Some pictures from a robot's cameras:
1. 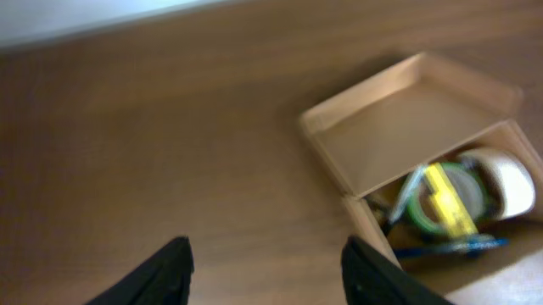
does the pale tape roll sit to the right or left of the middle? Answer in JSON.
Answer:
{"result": "right"}
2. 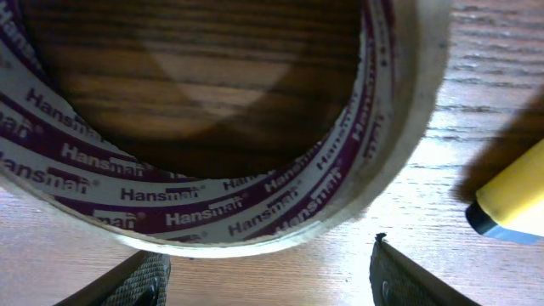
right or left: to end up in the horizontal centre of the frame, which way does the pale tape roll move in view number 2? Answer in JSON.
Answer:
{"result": "right"}
